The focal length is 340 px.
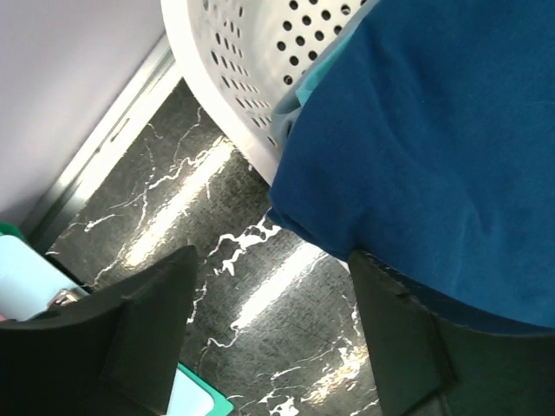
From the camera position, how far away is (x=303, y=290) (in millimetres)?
260

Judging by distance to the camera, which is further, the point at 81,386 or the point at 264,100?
the point at 264,100

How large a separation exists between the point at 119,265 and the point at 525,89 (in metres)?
0.274

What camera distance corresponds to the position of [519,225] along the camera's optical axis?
0.529 feet

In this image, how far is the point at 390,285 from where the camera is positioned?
3.81 inches

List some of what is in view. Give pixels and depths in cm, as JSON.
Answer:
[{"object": "blue t-shirt", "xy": [434, 147], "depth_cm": 15.3}]

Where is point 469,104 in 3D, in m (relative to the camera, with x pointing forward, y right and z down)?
(0.151, 0.086, -0.048)

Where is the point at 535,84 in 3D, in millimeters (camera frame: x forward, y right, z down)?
(147, 112, -56)

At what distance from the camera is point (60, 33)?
160mm

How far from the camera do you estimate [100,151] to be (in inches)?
9.33

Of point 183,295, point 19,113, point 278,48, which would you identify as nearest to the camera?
point 183,295

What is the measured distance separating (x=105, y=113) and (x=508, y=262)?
0.257m

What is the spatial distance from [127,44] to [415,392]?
0.750 feet

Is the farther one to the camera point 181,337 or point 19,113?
point 19,113

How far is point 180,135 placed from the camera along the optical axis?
23.2 centimetres

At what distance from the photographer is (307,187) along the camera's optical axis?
0.452ft

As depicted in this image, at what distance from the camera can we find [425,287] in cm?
9.7

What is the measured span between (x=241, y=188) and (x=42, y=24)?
0.138 metres
